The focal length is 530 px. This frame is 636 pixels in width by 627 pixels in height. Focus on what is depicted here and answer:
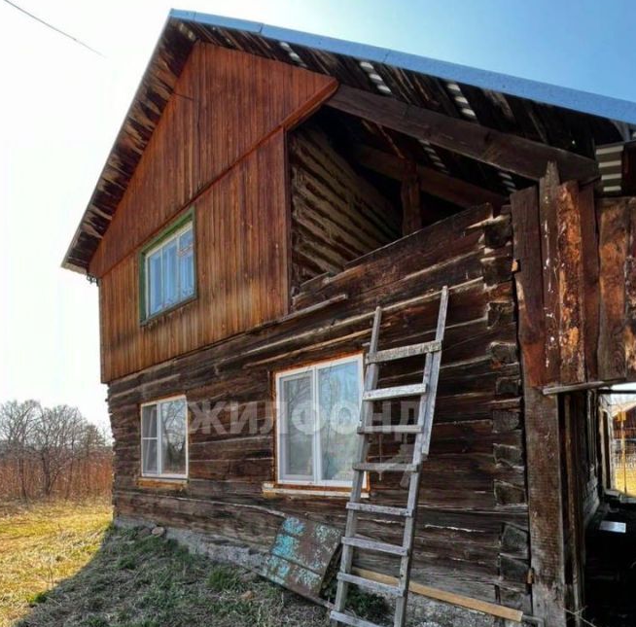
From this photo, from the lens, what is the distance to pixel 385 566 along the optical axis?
507cm

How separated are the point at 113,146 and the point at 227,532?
737 centimetres

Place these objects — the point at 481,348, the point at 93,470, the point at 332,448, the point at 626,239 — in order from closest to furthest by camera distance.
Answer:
the point at 626,239, the point at 481,348, the point at 332,448, the point at 93,470

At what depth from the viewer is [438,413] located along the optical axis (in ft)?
15.7

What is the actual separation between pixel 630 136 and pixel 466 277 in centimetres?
170

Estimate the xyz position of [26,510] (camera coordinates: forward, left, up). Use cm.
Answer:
(1617, 898, -608)

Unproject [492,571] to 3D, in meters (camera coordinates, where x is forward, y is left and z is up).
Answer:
(4.22, -1.38, -2.04)

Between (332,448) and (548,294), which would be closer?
(548,294)

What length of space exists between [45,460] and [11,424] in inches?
291

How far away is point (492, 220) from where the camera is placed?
451cm

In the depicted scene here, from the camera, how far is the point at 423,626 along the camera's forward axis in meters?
4.52

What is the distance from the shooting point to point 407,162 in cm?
643

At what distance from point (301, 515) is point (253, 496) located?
3.60ft

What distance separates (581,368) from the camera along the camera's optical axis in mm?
3735

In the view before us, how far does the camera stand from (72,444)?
23.1 metres

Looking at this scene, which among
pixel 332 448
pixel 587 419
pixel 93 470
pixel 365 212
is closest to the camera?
pixel 332 448

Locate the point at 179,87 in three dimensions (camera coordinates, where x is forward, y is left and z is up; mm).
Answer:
(9316, 2418, 3949)

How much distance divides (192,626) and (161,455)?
4636 millimetres

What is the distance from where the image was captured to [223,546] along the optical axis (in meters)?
7.23

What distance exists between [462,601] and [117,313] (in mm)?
8923

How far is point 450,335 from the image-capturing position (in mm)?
4779

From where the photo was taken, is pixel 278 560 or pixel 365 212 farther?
pixel 365 212
